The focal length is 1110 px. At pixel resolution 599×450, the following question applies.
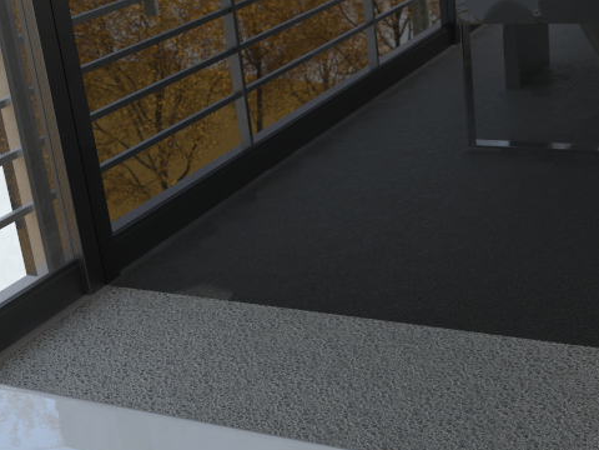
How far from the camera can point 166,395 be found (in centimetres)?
234

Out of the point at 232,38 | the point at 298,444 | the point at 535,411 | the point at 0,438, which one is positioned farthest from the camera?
the point at 232,38

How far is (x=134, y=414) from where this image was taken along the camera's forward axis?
4.22ft

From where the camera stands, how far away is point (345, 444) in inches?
82.2

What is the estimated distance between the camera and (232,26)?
7.99 feet

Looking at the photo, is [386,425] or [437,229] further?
[437,229]

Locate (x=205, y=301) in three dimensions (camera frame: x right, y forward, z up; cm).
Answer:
(-23, 275, -19)

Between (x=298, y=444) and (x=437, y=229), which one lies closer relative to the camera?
(x=298, y=444)

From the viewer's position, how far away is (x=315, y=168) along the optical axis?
8.12 ft

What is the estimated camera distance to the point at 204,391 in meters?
2.34

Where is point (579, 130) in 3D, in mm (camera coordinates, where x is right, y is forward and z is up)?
(548, 2144, 184)

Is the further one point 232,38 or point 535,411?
point 232,38

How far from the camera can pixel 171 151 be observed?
2.65 metres

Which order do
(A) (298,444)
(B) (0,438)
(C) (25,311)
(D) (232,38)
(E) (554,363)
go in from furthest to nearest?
(C) (25,311) → (D) (232,38) → (E) (554,363) → (B) (0,438) → (A) (298,444)

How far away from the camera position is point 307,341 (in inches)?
98.0

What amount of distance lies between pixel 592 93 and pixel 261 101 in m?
0.75

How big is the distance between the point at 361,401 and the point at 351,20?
781mm

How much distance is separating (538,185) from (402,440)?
59 cm

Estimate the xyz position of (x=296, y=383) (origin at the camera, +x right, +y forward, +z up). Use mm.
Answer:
(-6, 2325, -330)

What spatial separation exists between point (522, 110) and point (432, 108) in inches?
7.6

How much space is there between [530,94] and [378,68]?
0.33 metres

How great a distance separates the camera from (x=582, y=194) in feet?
7.19

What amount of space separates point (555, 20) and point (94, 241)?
1.35 m
